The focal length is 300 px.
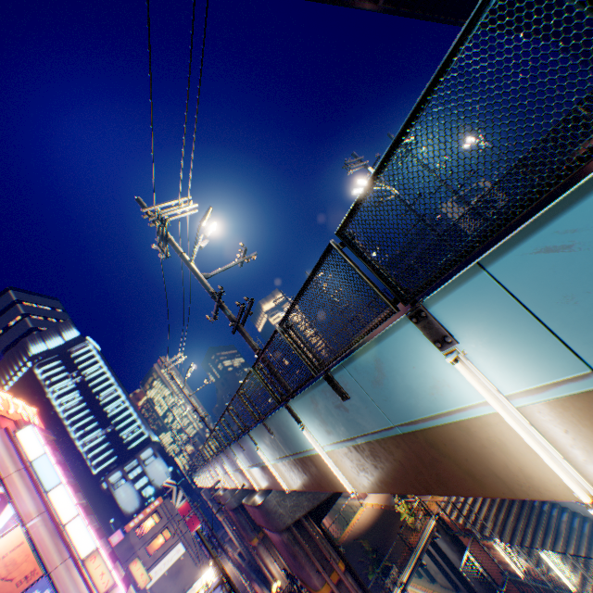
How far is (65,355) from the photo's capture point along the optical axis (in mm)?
79375

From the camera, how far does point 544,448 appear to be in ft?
9.90

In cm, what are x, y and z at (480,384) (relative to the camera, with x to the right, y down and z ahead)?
(199, 95, 321)

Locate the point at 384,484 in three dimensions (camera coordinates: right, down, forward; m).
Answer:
(1.72, 3.66, 5.78)

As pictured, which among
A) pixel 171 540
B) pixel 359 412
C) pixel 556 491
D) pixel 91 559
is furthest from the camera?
pixel 171 540

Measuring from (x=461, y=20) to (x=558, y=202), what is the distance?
105ft

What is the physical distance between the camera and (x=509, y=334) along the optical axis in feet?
9.11

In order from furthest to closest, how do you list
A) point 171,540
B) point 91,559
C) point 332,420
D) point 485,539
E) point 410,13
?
point 171,540 > point 91,559 > point 410,13 > point 485,539 > point 332,420

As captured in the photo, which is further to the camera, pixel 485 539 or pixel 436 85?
pixel 485 539

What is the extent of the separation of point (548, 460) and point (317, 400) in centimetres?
384

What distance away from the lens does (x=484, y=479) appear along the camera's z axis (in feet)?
12.7

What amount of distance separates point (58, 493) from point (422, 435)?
126 feet

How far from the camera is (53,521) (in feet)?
88.2

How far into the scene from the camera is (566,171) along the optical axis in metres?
1.92

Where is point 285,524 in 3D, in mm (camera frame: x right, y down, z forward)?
(-454, 9737, 12641)

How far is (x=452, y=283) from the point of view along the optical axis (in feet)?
9.65

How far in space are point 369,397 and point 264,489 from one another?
494 inches

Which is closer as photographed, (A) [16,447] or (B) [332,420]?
(B) [332,420]

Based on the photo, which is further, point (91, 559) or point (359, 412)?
point (91, 559)

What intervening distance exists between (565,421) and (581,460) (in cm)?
45

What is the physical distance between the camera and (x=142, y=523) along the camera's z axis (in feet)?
155

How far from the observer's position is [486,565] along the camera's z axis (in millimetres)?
18062

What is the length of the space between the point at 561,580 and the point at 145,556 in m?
53.6
